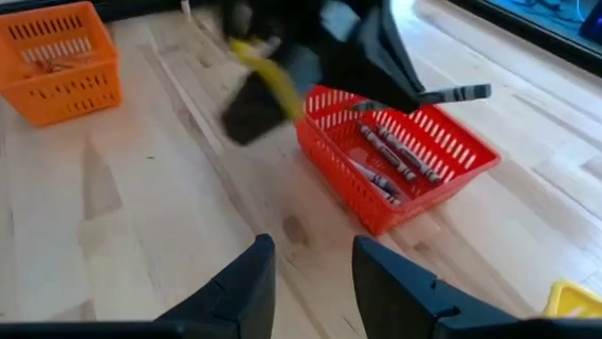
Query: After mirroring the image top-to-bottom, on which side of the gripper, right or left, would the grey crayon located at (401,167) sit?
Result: right
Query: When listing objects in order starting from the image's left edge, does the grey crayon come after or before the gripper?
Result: after
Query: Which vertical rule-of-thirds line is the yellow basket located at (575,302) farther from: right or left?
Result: left
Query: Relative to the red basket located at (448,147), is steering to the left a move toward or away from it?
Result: away from
